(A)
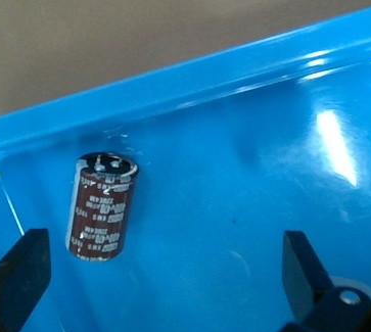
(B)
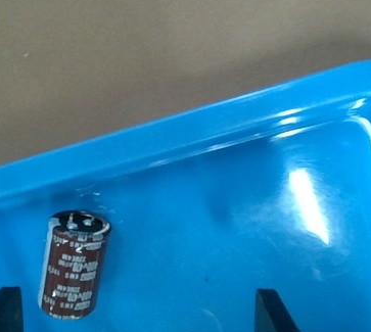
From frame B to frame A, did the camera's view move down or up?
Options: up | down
down
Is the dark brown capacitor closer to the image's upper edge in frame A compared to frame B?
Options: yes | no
yes
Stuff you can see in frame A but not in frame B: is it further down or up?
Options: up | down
down
